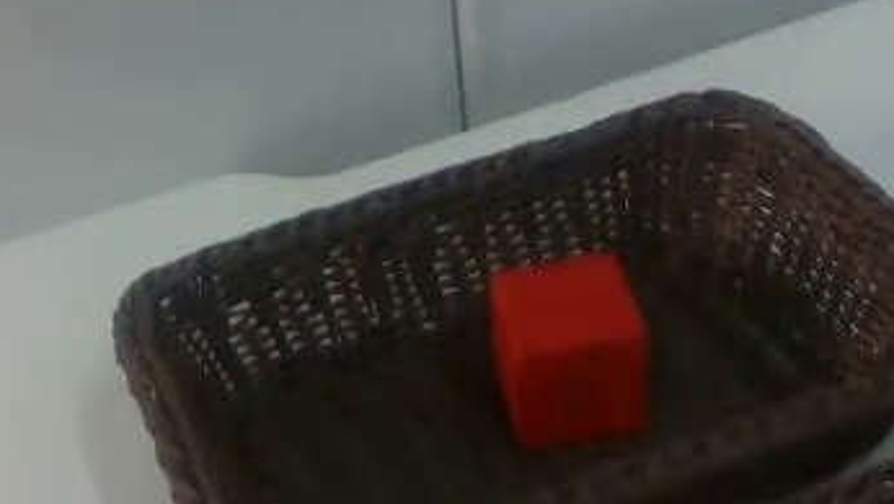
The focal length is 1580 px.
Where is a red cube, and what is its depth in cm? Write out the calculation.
Location: (572, 347)
Edge pixels: (558, 262), (586, 441)
Size in the image = √((586 - 558)² + (441 - 262)²) = 181 px
Real size ≈ 6.8 cm
Distance from the camera = focal length · real size / size in the image = 1580 · 6.8 / 181 = 59.4 cm
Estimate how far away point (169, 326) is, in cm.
61.2
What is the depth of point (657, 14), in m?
0.832
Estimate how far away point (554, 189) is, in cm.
65.8
